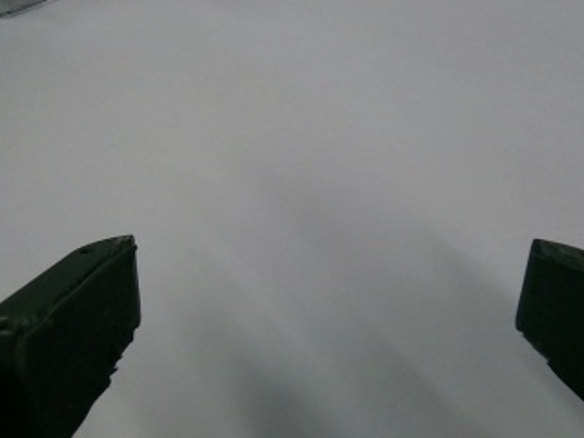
distance from camera to point (249, 411)? A rough figure will do.
Answer: 12 centimetres
What is the depth value of point (323, 353)? A rough figure will do.
Answer: 13 centimetres
What's the distance from my viewpoint to point (132, 229)? A rough figure will do.
Answer: 16 centimetres
From the camera, how far is point (415, 398)? A rough figure will do.
Answer: 12 centimetres
Checking: how far is point (106, 123) from my camera right now? A rough figure will do.
Answer: 20 centimetres
depth from camera for point (13, 358)
A rough figure will do.
Answer: 5 centimetres
Estimate the camera's range to point (205, 135). A rough figure will do.
Answer: 19 centimetres
